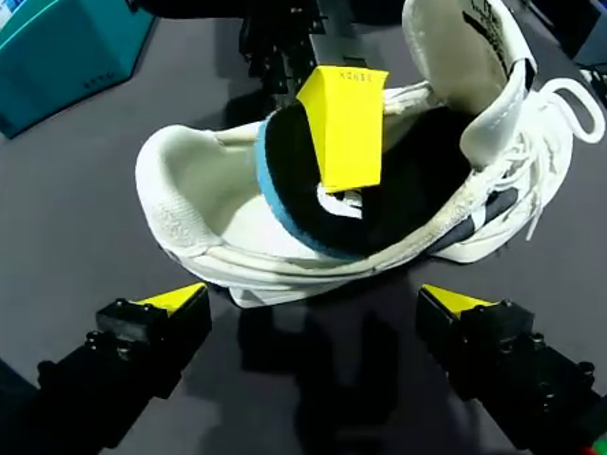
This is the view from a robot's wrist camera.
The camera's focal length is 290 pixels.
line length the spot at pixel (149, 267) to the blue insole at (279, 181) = 0.160 metres
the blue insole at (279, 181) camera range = 0.093 metres
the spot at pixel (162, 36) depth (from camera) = 0.284 metres
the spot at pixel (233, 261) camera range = 0.105 metres
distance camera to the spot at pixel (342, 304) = 0.181 metres
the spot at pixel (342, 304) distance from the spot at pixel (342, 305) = 0.001 metres
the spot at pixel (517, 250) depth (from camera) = 0.176 metres
